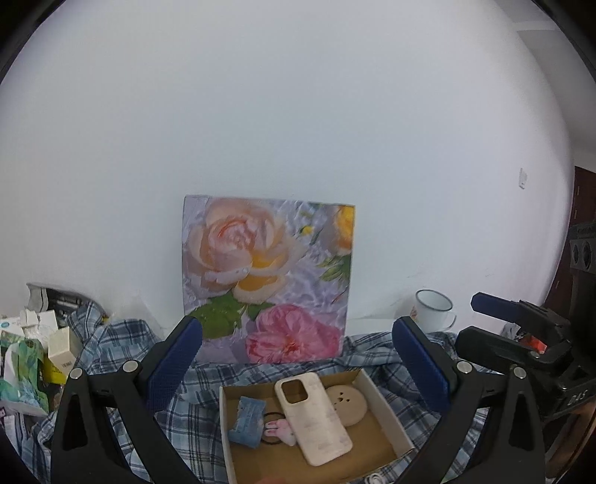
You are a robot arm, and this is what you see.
how far is pixel (145, 85) from pixel (215, 366) in real life
1. 534 millimetres
2. 1087 millimetres
Answer:
1
Depth reading at pixel (302, 279)?
1. 178 millimetres
2. 81 millimetres
3. 390 millimetres
Answer:
3
Who is nearer to the camera, pixel (372, 406) or pixel (345, 137)?
1. pixel (345, 137)
2. pixel (372, 406)
Answer:
2
the depth at pixel (174, 250)?
1. 386 millimetres
2. 797 millimetres
Answer:
1
please estimate depth for pixel (215, 366)
1. 354 millimetres
2. 3693 millimetres
3. 774 millimetres
4. 1690 millimetres
Answer:
1
I'd like the distance from the camera to pixel (253, 305).
1. 375 millimetres
2. 238 millimetres
Answer:
1
How far is pixel (145, 85) from me, looking through this camera?
1. 262 millimetres
2. 469 millimetres
Answer:
1
